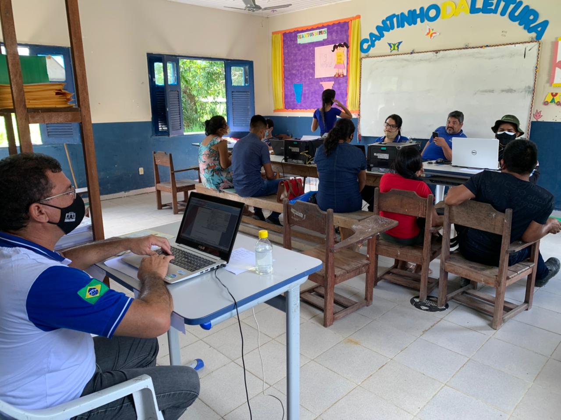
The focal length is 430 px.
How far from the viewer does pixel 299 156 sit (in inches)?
178

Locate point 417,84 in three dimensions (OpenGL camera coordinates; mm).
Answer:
(1907, 1742, -5945)

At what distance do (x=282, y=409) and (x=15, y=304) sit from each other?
4.17 feet

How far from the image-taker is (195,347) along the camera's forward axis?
241 cm

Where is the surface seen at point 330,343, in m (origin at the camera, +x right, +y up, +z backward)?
(0.28, -0.75, -2.41)

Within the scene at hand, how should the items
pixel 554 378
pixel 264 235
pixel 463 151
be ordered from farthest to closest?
pixel 463 151 > pixel 554 378 > pixel 264 235

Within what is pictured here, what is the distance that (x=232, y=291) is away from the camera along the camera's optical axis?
4.58 feet

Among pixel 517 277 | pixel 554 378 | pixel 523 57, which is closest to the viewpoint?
pixel 554 378

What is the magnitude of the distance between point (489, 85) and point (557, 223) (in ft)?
10.9

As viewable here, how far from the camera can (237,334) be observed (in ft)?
8.32

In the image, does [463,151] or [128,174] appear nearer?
[463,151]

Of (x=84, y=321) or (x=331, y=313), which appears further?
(x=331, y=313)

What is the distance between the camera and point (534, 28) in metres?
4.83

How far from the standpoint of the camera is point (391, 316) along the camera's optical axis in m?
2.71

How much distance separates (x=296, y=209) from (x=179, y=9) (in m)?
5.36

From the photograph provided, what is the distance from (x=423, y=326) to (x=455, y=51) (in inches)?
166

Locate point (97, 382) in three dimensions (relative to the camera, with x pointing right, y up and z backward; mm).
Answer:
(-548, -515, -1279)

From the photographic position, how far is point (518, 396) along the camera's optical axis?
1.96 metres

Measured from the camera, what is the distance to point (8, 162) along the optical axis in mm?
1198

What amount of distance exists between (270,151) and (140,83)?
2378mm

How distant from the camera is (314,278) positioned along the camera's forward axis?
257 cm

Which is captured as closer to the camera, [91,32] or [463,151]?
[463,151]

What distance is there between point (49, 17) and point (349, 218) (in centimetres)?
475
